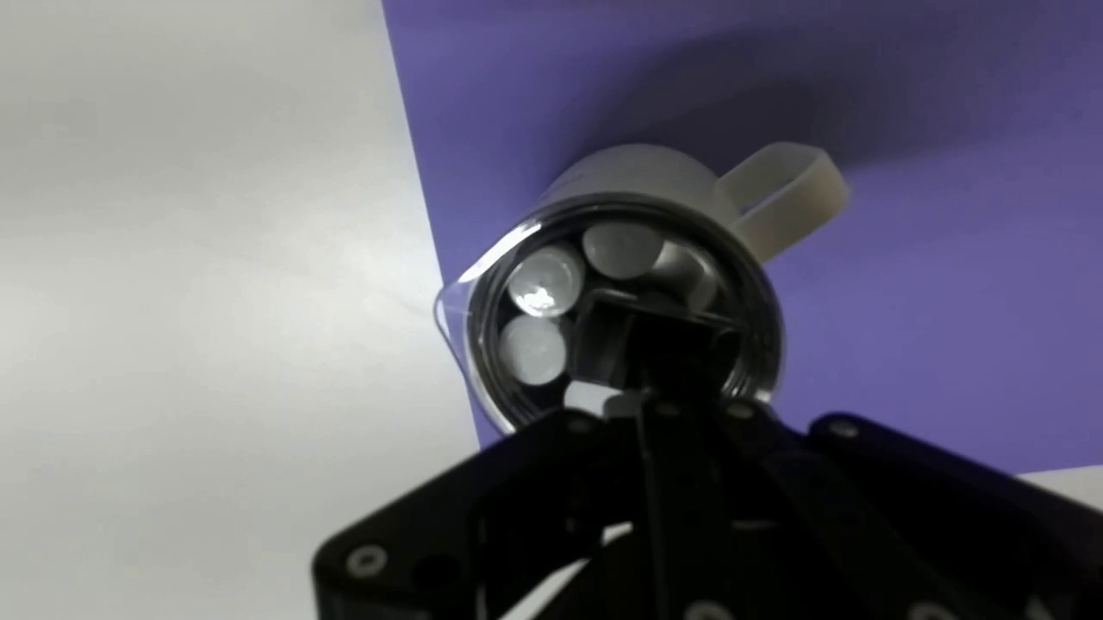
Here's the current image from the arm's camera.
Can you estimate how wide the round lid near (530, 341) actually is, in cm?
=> 2.0
